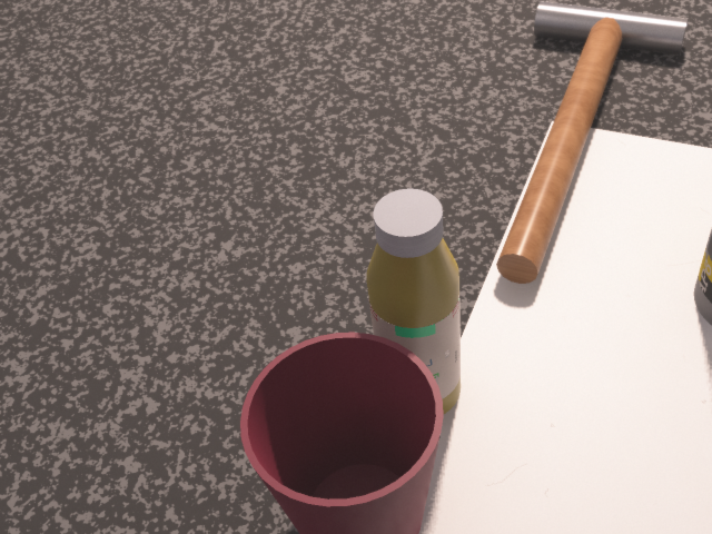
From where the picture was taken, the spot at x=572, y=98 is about 58.5cm away.
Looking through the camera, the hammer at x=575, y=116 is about 57.0cm away.
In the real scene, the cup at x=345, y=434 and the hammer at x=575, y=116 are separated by 28.2cm, point to point.
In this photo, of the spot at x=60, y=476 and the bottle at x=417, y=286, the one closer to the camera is the bottle at x=417, y=286.
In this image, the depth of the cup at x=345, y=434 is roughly 41.8cm.
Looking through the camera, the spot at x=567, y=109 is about 57.7cm away.
